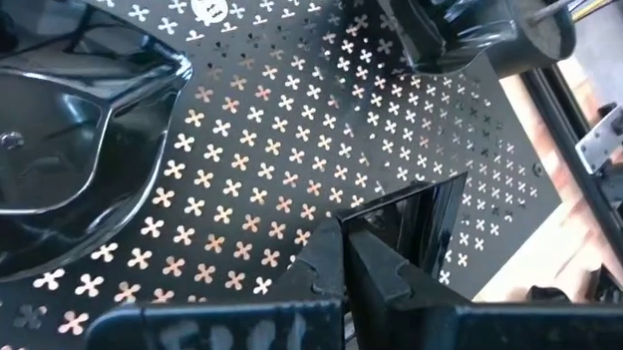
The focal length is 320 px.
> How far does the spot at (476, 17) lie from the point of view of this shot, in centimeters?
17 centimeters
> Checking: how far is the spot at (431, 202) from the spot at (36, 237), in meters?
0.13 meters
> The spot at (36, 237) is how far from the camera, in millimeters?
101 millimeters
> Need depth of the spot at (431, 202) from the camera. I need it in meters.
0.12 meters
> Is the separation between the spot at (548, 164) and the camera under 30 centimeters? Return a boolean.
False
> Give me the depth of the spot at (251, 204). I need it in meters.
0.13 meters
